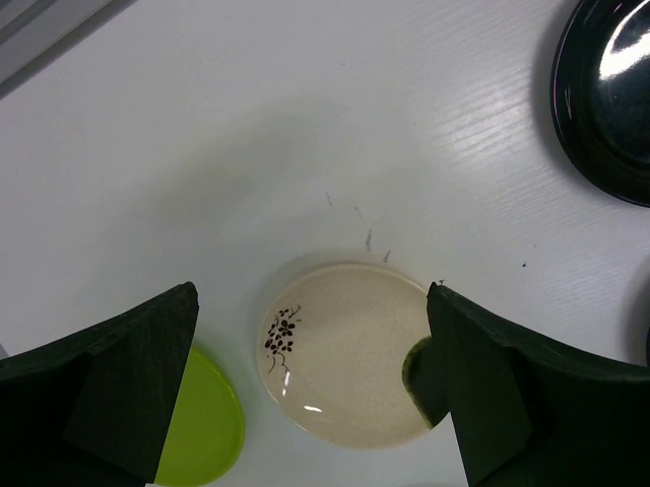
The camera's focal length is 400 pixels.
Suppose the image is mirrored so that its left and right trade places. Is the lime green plate @ (203, 431) then on the left or right side? right
The lime green plate @ (203, 431) would fall on which page of a book spread, right or left, if the image is printed mirrored? right
